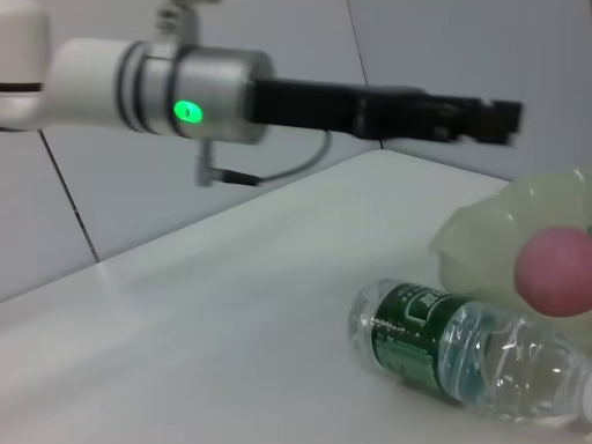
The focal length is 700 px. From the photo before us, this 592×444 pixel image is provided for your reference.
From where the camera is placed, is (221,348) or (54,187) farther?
(54,187)

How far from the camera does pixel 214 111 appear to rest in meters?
0.42

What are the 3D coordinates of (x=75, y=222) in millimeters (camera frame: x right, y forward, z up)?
(-262, 831, -1)

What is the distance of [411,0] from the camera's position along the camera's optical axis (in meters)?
0.76

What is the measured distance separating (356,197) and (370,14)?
0.23m

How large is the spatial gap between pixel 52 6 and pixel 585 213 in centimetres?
57.6

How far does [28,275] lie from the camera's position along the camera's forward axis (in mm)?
825

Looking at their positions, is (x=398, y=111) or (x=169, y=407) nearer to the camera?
(x=398, y=111)

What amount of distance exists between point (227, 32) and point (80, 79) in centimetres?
44.0

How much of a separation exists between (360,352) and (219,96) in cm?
19.0

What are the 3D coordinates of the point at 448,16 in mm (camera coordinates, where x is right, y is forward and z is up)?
(153, 714, 207)

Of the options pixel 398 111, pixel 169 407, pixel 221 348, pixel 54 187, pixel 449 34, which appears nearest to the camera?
pixel 398 111

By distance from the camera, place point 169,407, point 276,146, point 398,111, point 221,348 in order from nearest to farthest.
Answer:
point 398,111 < point 169,407 < point 221,348 < point 276,146

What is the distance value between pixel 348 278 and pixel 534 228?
0.17 m

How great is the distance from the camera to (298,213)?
0.82m

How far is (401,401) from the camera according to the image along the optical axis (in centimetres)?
44.6

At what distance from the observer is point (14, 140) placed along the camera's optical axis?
0.78 metres

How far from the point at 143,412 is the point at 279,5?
1.756 ft

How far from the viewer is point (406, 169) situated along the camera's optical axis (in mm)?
849

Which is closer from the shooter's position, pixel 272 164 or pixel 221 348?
pixel 221 348

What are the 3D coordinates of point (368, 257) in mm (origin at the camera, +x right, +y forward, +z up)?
(68, 654, -33)

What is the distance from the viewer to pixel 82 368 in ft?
2.00

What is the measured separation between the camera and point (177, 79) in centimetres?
41.7
